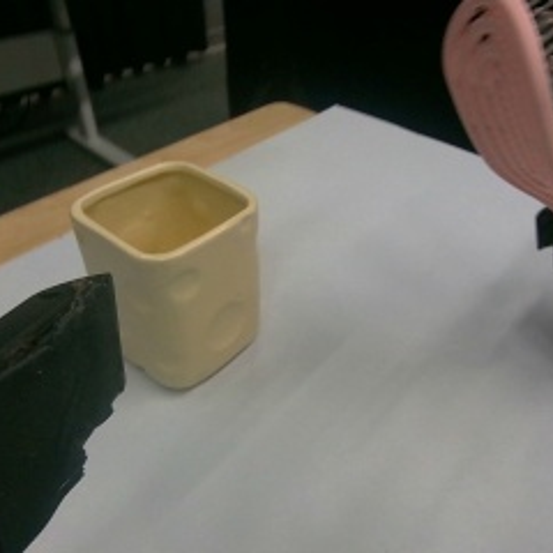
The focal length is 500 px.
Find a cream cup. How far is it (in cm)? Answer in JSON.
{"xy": [169, 270], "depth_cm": 24.6}
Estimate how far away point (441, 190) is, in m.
0.52
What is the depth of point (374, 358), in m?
0.35
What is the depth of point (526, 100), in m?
0.21
